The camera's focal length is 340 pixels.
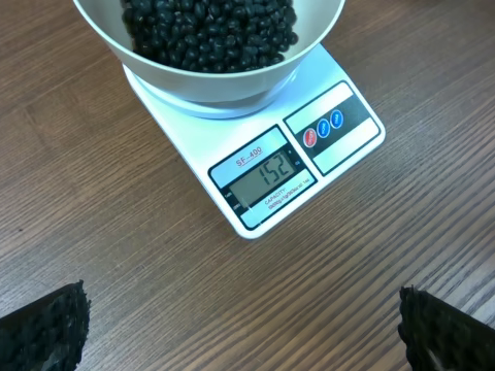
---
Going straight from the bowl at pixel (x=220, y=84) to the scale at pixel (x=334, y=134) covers 0.124 m.
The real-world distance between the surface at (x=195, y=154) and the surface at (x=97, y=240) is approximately 0.096 m.
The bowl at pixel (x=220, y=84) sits 0.177 m from the camera.
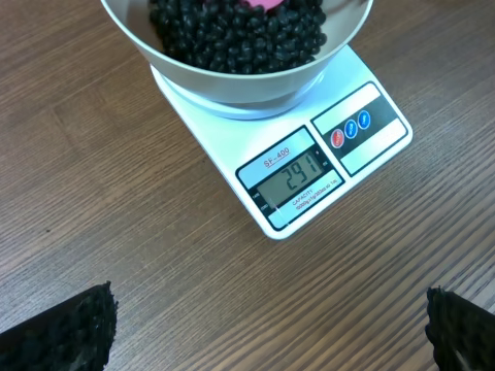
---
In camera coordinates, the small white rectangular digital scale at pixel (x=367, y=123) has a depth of 0.263 m.
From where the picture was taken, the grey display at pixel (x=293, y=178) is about 0.250 m away.
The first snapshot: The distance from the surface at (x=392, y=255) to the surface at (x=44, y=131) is 0.294 m.
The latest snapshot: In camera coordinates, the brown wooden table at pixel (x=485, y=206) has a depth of 0.270 m.
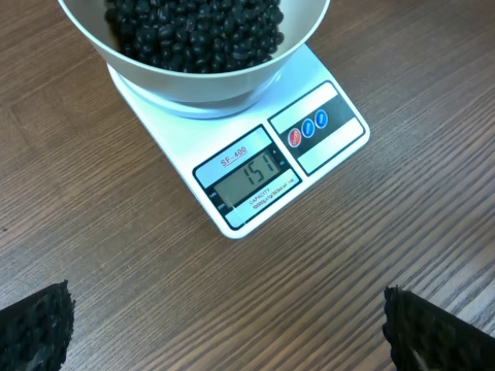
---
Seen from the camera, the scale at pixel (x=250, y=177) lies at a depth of 0.252 m.
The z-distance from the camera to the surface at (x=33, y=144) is 0.253 m.
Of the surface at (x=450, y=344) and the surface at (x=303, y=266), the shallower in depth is the surface at (x=450, y=344).
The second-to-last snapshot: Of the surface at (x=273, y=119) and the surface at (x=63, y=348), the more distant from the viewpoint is the surface at (x=273, y=119).
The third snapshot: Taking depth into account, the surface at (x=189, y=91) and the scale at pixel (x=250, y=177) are 0.090 m apart.
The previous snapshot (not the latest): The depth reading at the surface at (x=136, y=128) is 0.278 m.
